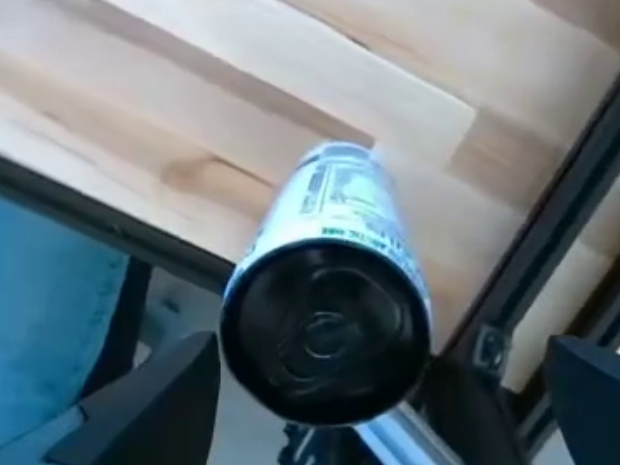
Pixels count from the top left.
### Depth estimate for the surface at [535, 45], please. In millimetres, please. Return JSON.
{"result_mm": 262}

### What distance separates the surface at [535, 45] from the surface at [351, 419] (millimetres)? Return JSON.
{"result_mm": 204}

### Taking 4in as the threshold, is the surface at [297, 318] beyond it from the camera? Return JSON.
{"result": true}

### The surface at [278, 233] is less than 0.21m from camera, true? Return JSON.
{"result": true}

